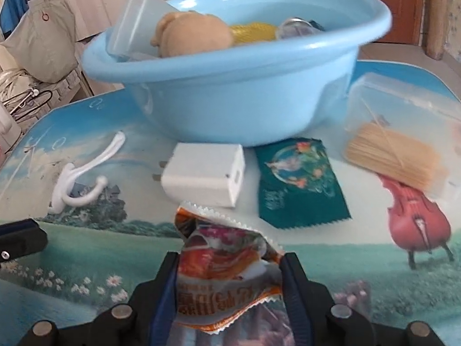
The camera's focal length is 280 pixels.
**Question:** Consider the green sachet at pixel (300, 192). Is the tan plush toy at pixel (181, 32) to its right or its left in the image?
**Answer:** Left.

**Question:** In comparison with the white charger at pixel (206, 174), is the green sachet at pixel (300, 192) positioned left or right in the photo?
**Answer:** Right.

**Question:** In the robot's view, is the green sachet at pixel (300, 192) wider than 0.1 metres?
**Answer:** No.

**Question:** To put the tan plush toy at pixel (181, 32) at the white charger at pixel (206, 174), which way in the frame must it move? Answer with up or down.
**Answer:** Down.

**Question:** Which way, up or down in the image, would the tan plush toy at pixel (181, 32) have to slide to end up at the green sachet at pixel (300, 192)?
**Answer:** Down.

